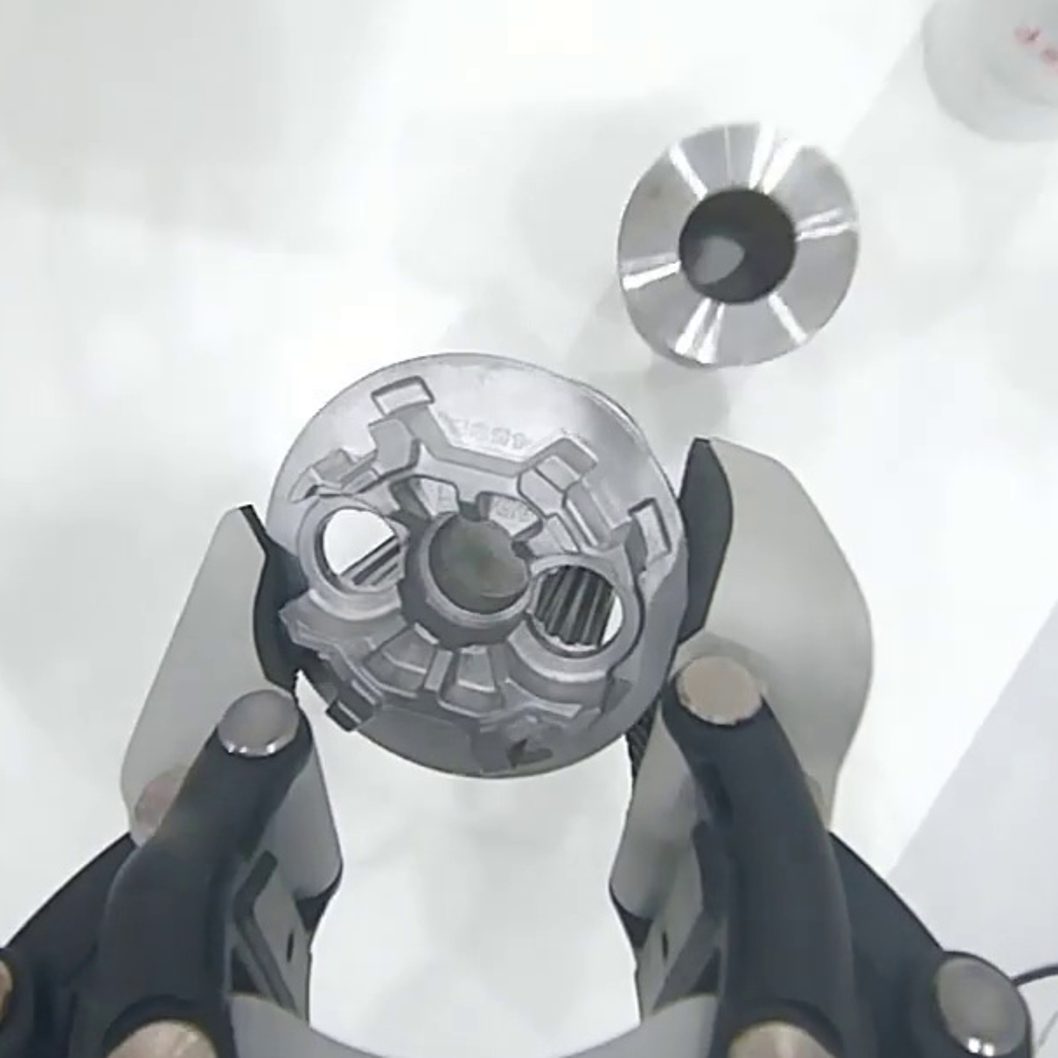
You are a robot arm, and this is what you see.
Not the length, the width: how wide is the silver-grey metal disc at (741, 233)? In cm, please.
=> 4.0
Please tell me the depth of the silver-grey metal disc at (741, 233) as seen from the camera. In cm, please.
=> 14.0
